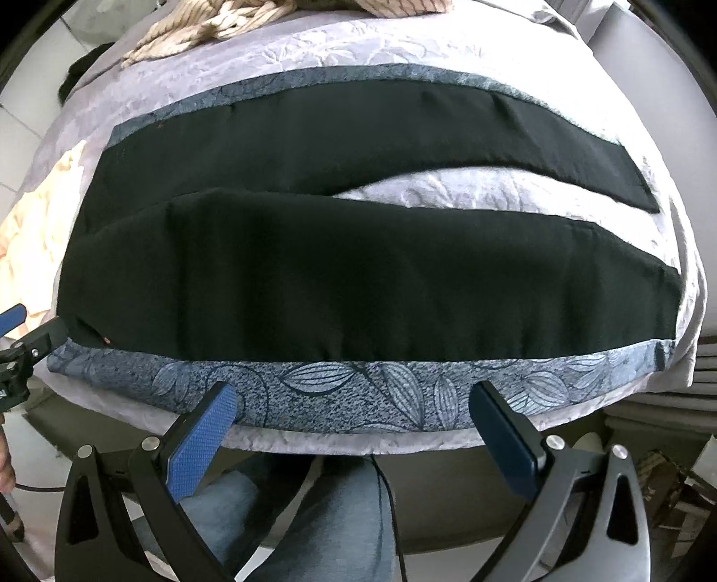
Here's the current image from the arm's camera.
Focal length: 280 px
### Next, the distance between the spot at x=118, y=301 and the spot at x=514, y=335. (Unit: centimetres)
31.3

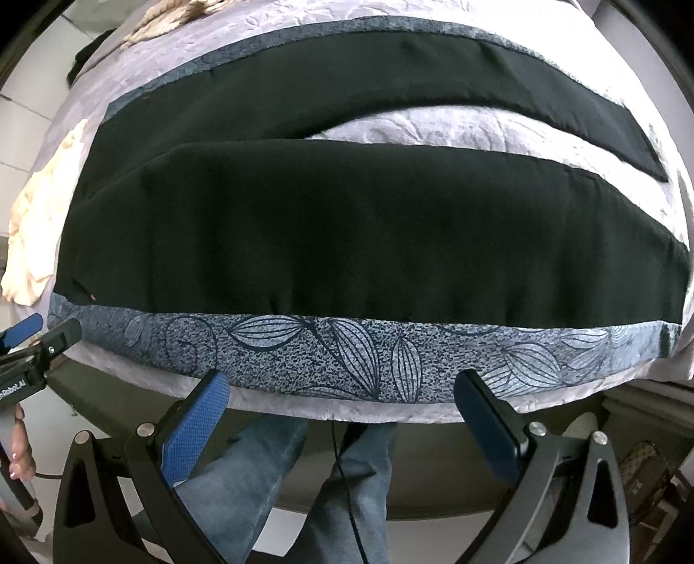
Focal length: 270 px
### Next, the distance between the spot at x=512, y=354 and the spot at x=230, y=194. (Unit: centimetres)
19.0

